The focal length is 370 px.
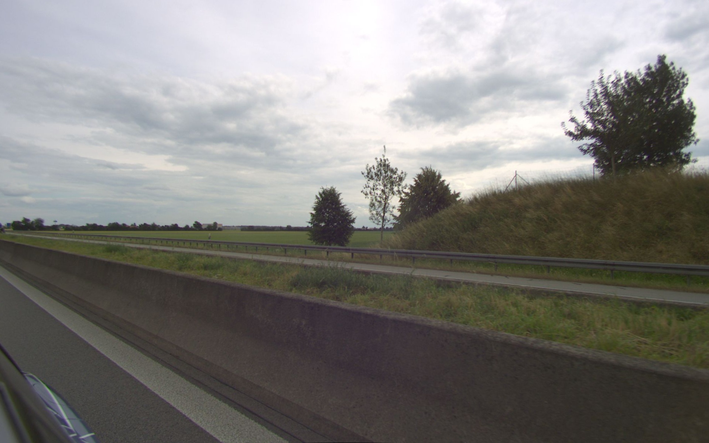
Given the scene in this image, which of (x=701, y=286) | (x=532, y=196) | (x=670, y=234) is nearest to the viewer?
(x=701, y=286)

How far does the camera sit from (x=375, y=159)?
28.0 m

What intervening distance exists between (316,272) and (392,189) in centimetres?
1452

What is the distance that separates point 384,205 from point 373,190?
6.35 ft

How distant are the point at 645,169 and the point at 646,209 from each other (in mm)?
3156

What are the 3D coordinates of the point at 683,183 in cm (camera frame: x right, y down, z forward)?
(1628, -173, 1791)

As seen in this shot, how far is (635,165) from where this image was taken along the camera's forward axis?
844 inches

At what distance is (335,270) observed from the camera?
14897mm

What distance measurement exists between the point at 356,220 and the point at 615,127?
75.8 ft

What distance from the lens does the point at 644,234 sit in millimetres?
16215

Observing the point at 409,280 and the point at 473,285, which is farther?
the point at 409,280

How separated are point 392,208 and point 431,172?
941cm

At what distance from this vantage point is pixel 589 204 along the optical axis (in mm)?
19281

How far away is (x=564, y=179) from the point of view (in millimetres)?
22010

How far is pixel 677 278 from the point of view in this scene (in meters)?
13.7

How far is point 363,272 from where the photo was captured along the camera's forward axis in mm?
14481

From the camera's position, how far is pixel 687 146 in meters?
20.8

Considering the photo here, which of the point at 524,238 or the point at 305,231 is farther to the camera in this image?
the point at 305,231

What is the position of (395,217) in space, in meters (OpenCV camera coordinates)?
(4.72, -0.29, 37.31)

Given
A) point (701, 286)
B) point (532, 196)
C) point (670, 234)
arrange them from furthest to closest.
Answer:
point (532, 196), point (670, 234), point (701, 286)

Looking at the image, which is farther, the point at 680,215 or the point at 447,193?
the point at 447,193

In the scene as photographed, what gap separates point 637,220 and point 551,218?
3.61 metres

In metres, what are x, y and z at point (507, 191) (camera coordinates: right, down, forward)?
(10.35, -1.85, 23.99)
